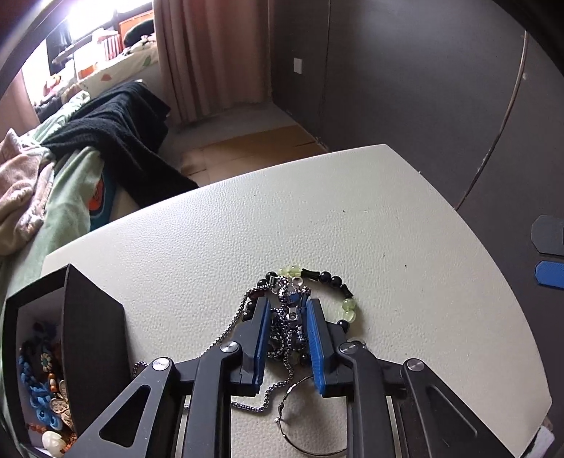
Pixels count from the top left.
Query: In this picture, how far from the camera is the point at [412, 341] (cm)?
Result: About 10.5cm from the camera.
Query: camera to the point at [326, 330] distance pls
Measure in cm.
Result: Depth: 8.2cm.
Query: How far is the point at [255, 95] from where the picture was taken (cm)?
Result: Depth: 130.8cm.
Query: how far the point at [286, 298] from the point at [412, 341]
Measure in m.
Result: The distance is about 0.082m.
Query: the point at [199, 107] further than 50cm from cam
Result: yes
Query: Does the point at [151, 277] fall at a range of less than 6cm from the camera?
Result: no
